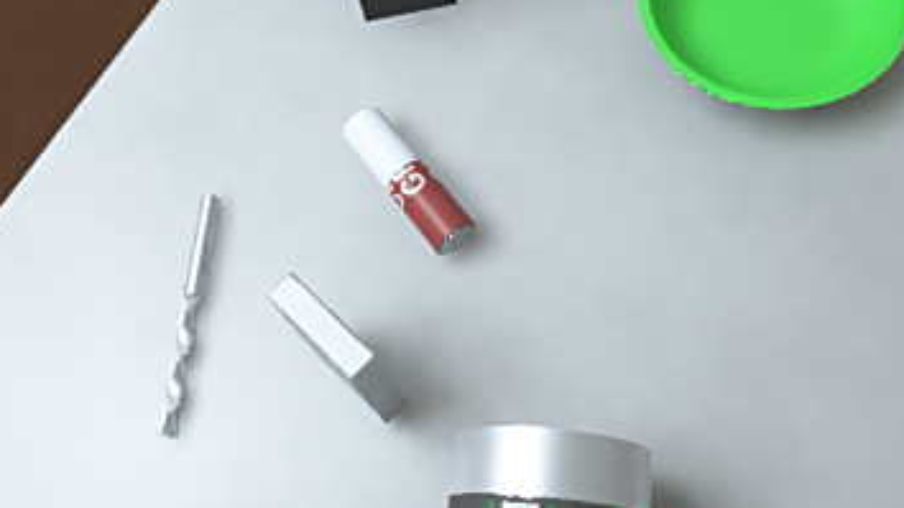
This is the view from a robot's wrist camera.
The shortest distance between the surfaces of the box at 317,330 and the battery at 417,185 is 1.4 inches.
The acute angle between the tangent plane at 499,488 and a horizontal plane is 28 degrees.
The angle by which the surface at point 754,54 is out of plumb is 90 degrees.
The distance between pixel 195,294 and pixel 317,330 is 3.0 inches.
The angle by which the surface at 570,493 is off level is 12 degrees.
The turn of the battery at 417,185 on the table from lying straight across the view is 53 degrees.
